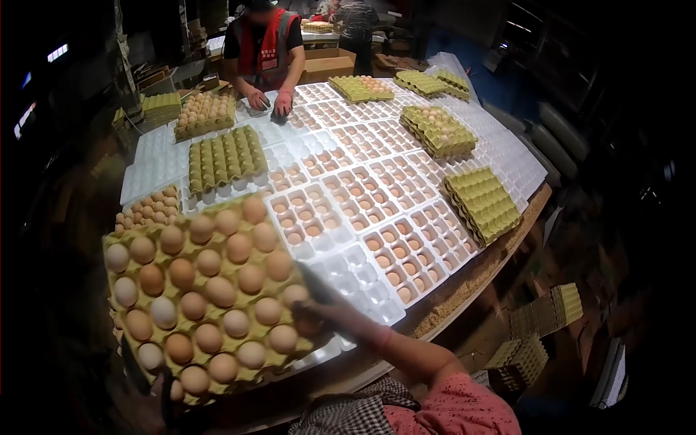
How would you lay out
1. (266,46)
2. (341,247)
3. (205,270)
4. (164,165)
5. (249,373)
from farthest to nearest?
1. (266,46)
2. (164,165)
3. (341,247)
4. (205,270)
5. (249,373)

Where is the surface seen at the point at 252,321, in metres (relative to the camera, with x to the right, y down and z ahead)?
(-0.124, 0.155, 0.277)

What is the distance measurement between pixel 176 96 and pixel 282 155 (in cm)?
110.2

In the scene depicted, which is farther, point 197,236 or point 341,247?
point 341,247

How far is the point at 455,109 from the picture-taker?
127.6 cm

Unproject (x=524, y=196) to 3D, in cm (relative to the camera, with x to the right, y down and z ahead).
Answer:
(97.6, -9.0, 86.1)

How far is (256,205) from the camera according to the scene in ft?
1.14

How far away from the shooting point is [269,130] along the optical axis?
860 millimetres

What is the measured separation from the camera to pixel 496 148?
1.07 metres

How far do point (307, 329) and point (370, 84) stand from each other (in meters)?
1.25

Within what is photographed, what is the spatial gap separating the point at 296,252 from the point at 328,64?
81.19 inches

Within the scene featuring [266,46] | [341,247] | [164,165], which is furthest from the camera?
[266,46]

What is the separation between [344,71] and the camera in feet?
6.42

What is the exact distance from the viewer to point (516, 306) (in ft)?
4.23

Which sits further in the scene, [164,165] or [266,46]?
[266,46]

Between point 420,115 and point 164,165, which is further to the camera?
point 420,115

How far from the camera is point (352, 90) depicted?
3.498ft

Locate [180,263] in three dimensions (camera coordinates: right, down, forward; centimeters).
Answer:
(-22.8, 7.1, 25.6)

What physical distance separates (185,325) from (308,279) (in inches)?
7.77

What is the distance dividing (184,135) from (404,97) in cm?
125.4

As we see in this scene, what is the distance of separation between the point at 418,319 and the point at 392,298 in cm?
22.5

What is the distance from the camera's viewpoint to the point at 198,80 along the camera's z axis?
233.9cm

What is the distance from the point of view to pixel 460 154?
92.6cm
